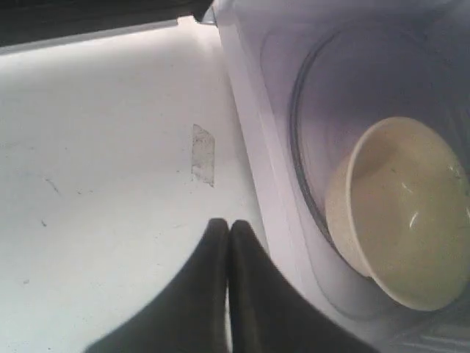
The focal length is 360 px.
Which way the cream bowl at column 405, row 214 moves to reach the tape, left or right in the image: left.
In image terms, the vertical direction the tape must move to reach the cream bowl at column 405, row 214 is down.
